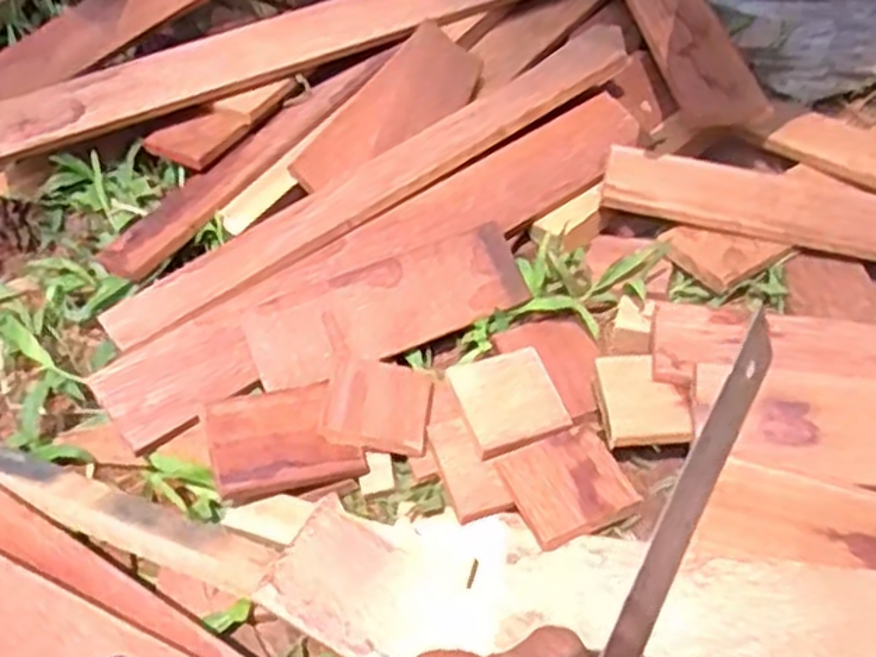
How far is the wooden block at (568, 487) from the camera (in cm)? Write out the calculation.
Edge pixels: (517, 509), (616, 460)
Physical size ≈ 6.5 cm
Apparent size = √((616 - 517)² + (509 - 460)²) = 110 px
Focal length ≈ 920 px
Distance from the camera = focal length × physical size / apparent size = 920 × 6.5 / 110 = 54.4 cm
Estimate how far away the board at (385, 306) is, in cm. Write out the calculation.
Edge pixels: (251, 356), (515, 262)
Physical size ≈ 19.3 cm
Apparent size = √((515 - 251)² + (356 - 262)²) = 280 px
Distance from the camera = focal length × physical size / apparent size = 920 × 19.3 / 280 = 63.4 cm
